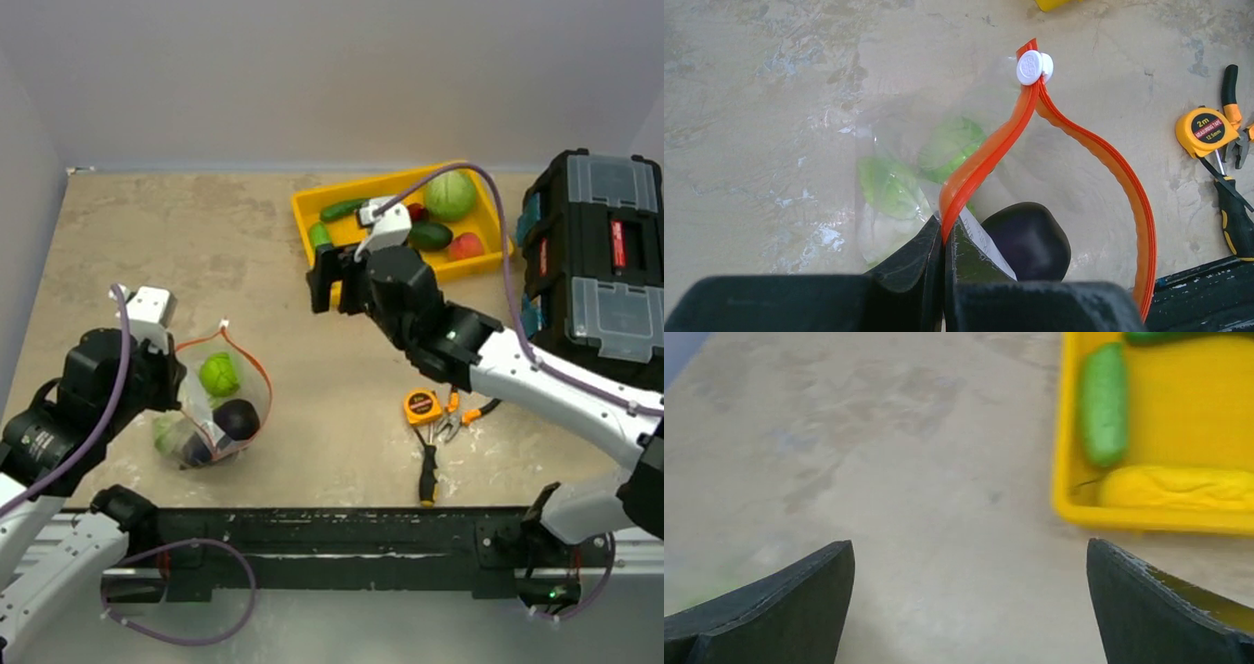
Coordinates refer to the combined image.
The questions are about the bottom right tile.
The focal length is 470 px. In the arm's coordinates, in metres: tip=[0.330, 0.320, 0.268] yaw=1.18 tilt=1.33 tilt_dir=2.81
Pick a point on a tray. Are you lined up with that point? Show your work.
Tray: pixel (1070, 439)
Spot straight below the gripper: (1050, 662)
Offset right in the image ≈ 0.038 m
Offset up in the image ≈ 0.153 m
Image right, in the arm's axes = (cos(yaw), sin(yaw)) = (cos(1.18), sin(1.18)) = (0.381, 0.925)
Image up, in the arm's axes = (-sin(yaw), cos(yaw)) = (-0.925, 0.381)
Move = offset right × image right + offset up × image up = 0.038 × (0.381, 0.925) + 0.153 × (-0.925, 0.381) = (-0.127, 0.093) m
Target = tip + move = (0.330, 0.320) + (-0.127, 0.093) = (0.203, 0.413) m
Distance to move = √((-0.127)² + 0.093²) = 0.157 m
Lined up (within 0.02 m)? 0.157 ≥ 0.02, so no
